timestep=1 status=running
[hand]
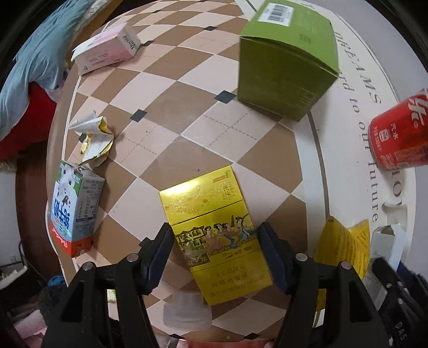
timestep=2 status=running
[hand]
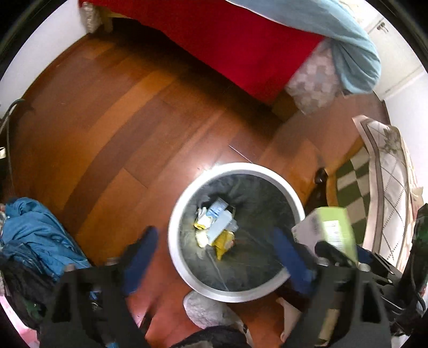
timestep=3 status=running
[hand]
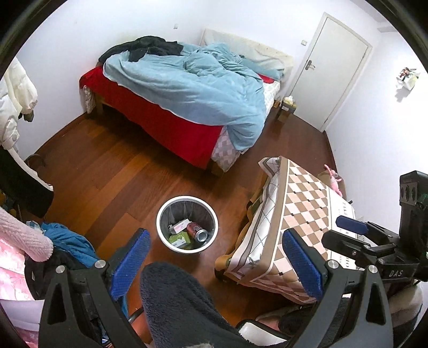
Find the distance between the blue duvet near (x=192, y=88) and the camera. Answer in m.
0.744
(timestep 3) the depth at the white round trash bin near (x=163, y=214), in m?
0.654
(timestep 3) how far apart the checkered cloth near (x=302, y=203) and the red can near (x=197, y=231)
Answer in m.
0.467
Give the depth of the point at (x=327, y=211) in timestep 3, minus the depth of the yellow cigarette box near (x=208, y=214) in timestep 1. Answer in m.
0.530
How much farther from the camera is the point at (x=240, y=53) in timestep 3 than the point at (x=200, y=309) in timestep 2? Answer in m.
1.628
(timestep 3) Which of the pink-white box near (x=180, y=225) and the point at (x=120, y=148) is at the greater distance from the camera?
point at (x=120, y=148)
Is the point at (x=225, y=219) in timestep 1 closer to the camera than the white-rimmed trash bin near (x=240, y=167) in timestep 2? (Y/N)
Y
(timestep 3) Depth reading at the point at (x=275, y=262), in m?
0.450
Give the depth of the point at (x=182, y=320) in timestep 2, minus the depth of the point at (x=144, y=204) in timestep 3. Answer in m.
-0.479
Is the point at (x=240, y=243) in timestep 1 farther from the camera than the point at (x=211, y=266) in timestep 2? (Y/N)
N
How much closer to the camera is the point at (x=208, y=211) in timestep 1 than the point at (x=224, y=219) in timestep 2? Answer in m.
0.330
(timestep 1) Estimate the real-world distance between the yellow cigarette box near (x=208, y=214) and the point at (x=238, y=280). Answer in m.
0.057
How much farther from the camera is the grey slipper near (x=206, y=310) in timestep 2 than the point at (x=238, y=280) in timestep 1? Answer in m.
0.275
